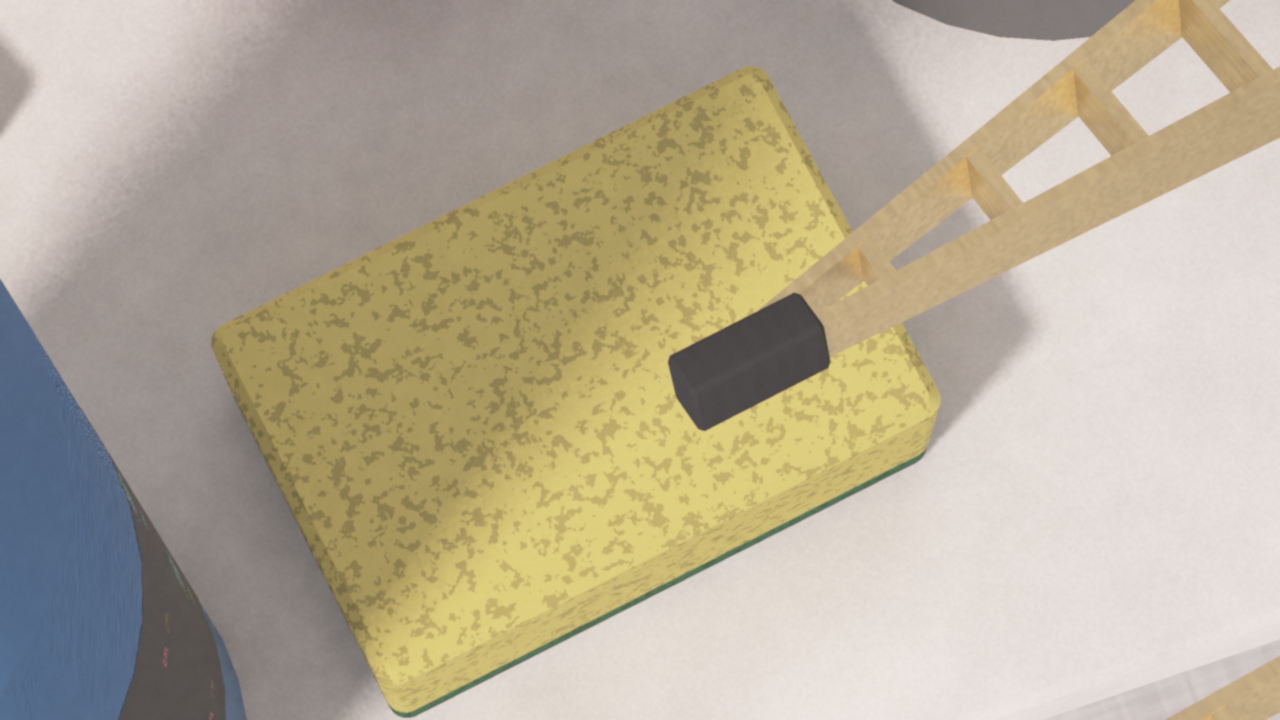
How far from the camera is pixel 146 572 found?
1.926ft

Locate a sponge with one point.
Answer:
(547, 399)

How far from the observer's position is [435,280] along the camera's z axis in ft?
2.324

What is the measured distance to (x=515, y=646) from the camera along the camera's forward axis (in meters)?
0.716

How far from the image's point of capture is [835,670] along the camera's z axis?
0.735 metres

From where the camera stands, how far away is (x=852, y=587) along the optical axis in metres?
0.738

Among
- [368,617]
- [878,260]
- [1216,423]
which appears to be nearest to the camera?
[878,260]

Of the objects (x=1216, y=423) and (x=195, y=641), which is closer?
(x=195, y=641)

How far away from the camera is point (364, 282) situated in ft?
2.324

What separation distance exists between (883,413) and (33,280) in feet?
0.507

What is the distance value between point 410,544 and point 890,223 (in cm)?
24.3

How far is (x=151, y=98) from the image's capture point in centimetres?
75.8

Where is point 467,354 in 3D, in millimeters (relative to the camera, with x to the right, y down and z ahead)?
(-28, -1, 706)

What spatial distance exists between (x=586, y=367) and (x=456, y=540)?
0.117 ft

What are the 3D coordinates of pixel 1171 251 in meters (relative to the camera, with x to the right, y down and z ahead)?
(0.093, -0.019, 0.751)

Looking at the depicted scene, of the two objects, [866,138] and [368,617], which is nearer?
[368,617]

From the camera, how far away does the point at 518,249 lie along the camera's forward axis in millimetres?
709

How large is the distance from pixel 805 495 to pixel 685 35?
0.093 meters
